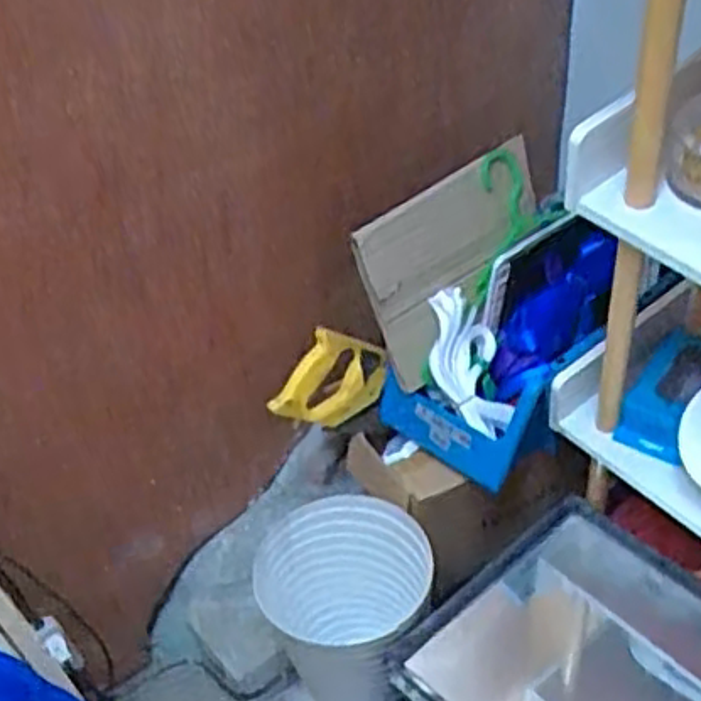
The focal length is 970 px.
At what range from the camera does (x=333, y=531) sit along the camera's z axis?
1.184 m

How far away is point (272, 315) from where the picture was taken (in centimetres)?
141.7

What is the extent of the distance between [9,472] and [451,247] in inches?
25.83

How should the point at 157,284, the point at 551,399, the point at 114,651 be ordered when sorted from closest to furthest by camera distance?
1. the point at 551,399
2. the point at 157,284
3. the point at 114,651

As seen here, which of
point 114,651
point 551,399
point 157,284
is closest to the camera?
point 551,399

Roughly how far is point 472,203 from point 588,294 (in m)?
0.191

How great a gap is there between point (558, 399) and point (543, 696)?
64.2 cm

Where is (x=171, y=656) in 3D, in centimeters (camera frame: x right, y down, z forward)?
(-26.9, 45.9, 141.8)

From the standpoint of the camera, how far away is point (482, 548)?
1.333 m

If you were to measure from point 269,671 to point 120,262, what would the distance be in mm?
609

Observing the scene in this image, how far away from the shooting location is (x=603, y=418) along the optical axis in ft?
3.714

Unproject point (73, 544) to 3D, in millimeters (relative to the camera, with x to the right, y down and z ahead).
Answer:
(-394, 281, 1387)

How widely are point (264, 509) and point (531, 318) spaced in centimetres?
49.1

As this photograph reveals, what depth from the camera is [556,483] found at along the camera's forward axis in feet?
4.216

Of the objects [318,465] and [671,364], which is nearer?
[671,364]

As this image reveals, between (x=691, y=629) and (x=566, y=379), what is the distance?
1.204 ft

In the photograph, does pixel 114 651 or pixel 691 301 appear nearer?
pixel 691 301

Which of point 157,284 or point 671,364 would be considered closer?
point 671,364

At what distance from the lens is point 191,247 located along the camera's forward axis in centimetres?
127.8

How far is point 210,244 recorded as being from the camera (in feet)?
4.232

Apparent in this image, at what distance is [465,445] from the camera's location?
1.197 m

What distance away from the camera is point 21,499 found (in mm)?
1341

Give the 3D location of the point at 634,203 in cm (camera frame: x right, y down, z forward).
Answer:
(26.8, -13.4, 93.0)
